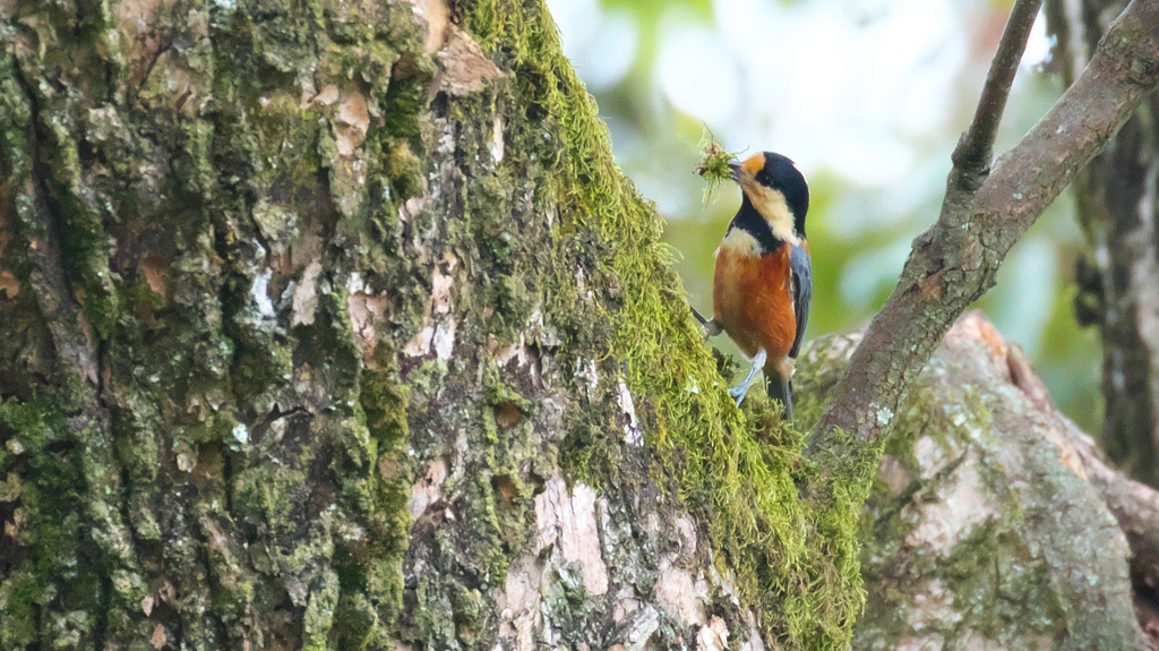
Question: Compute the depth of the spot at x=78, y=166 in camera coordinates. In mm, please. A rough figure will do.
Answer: 227

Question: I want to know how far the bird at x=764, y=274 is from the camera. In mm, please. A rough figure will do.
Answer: 481

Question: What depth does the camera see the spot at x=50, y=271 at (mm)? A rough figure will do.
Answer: 230

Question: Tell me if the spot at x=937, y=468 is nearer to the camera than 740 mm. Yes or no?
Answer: Yes

